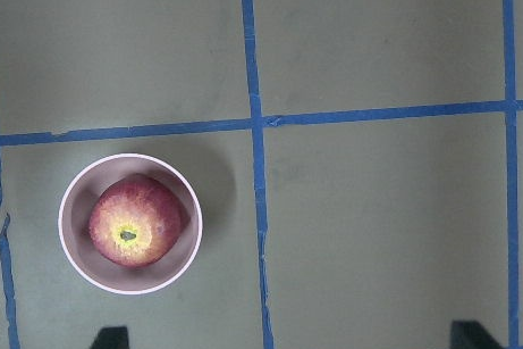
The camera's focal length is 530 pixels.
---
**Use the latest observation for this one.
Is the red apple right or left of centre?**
left

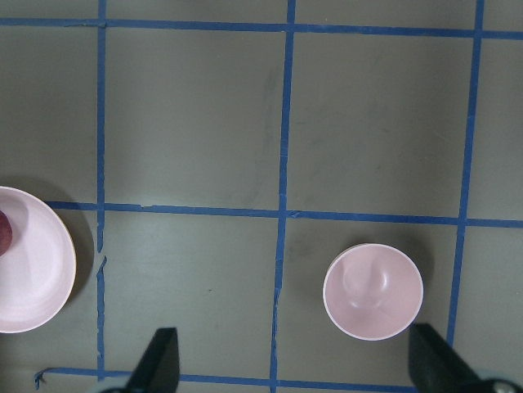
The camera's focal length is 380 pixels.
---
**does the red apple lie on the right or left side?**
left

